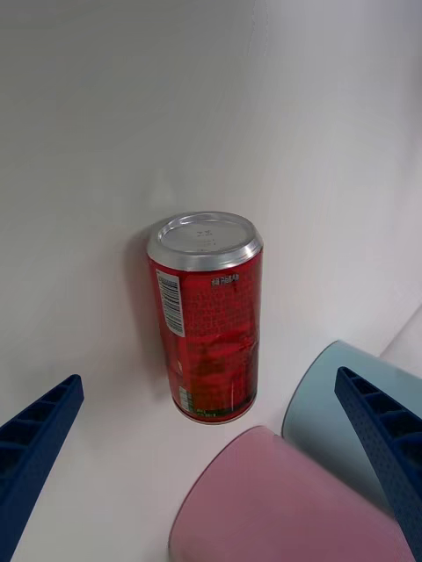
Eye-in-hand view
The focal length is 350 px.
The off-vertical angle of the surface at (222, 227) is 2 degrees.
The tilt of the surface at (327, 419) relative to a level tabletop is 85 degrees.
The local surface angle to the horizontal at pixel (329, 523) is 86 degrees.
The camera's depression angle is 38 degrees.
